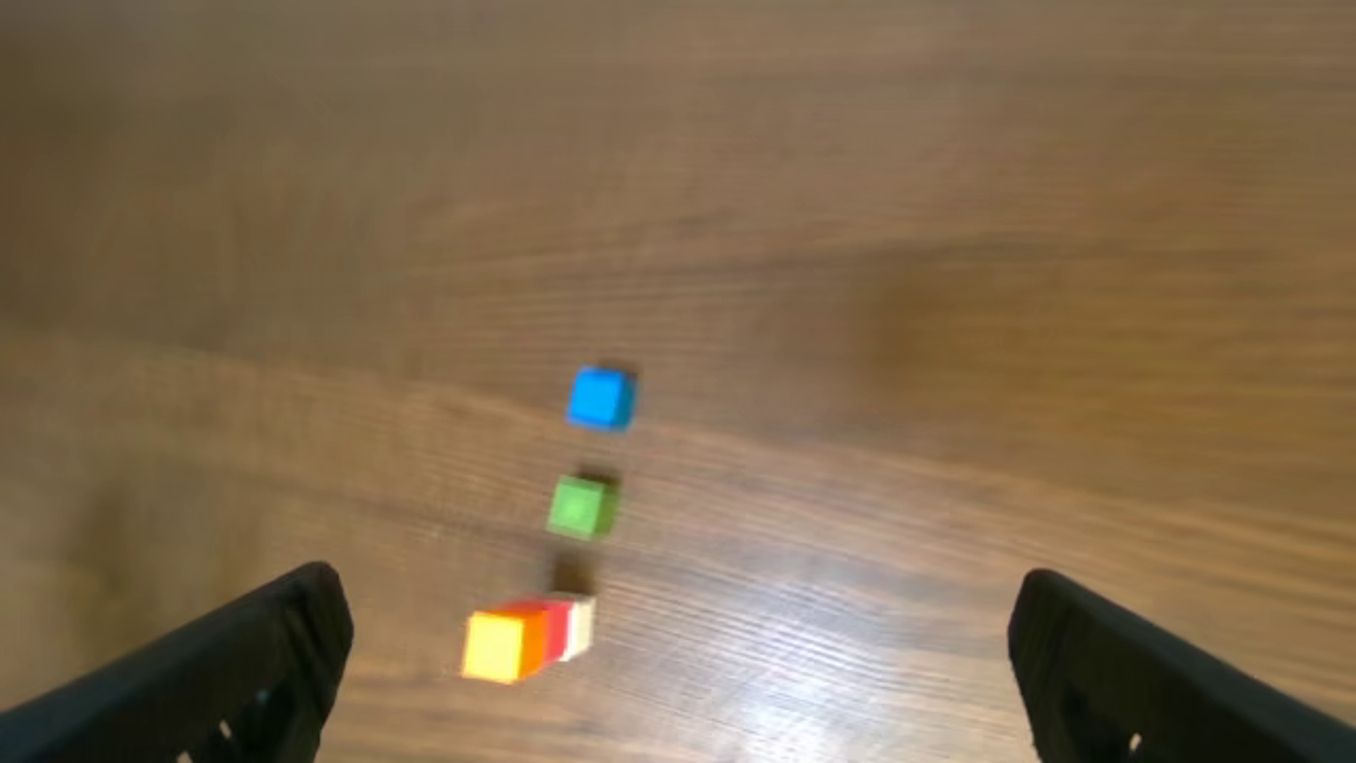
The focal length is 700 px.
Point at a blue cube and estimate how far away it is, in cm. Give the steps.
Location: (602, 397)
Opposite edges: (596, 431), (607, 368)
Apparent size = √((607 − 596)² + (431 − 368)²) = 64 px
Actual size ≈ 3.4 cm
Distance = focal length × actual size / apparent size = 700 × 3.4 / 64 = 37.2 cm
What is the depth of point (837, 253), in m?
0.377
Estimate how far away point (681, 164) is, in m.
0.412
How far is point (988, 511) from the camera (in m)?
0.333
